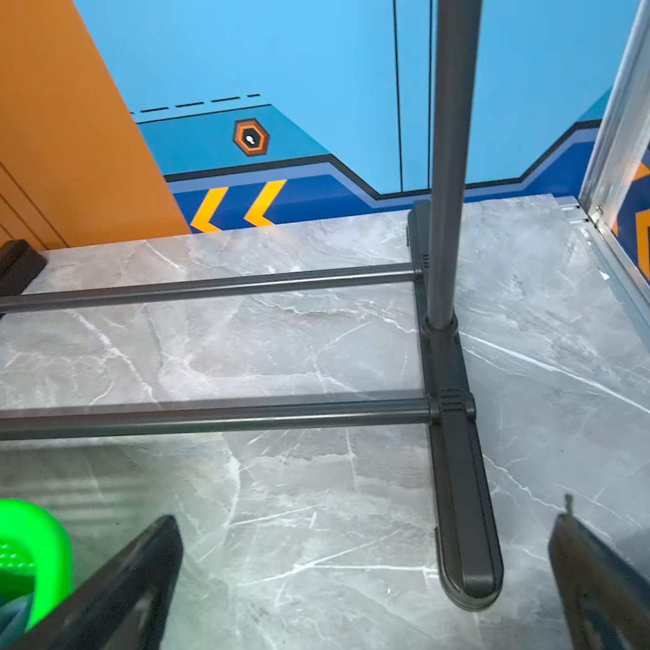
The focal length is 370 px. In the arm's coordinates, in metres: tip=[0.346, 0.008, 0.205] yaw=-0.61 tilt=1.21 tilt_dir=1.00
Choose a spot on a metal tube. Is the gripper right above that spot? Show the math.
Metal tube: at (400, 272)
Going straight down, the gripper lands at: (403, 629)
Error right in the picture ≈ 0.017 m
Error up in the picture ≈ 0.284 m
Picture right, in the arm's axes = (cos(yaw), sin(yaw)) = (cos(-0.61), sin(-0.61)) = (0.820, -0.573)
Picture up, in the arm's axes = (-sin(yaw), cos(yaw)) = (0.573, 0.820)
Move = error right × picture right + error up × picture up = 0.017 × (0.820, -0.573) + 0.284 × (0.573, 0.820) = (0.177, 0.223) m
Goal = tip + move = (0.346, 0.008) + (0.177, 0.223) = (0.523, 0.231) m
Length of the move = √(0.177² + 0.223²) = 0.285 m
Lined up (within 0.02 m)? 0.285 ≥ 0.02, so no
